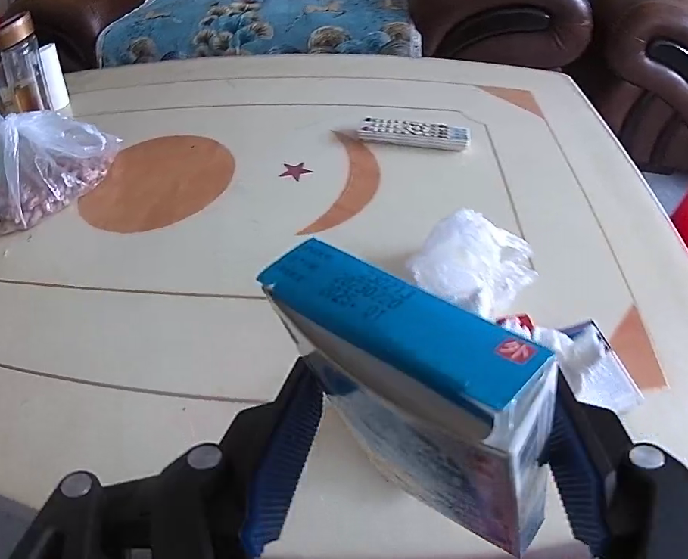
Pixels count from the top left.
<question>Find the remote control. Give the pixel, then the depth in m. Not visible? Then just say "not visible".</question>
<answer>column 413, row 133, 0.56m</answer>
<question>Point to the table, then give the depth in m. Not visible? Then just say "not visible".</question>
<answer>column 163, row 328, 0.39m</answer>
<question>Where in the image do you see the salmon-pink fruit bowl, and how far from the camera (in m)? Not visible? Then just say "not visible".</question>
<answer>not visible</answer>
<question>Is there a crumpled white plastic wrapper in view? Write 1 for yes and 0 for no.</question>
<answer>1</answer>
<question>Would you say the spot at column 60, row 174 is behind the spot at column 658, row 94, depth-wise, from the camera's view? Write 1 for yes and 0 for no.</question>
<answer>0</answer>
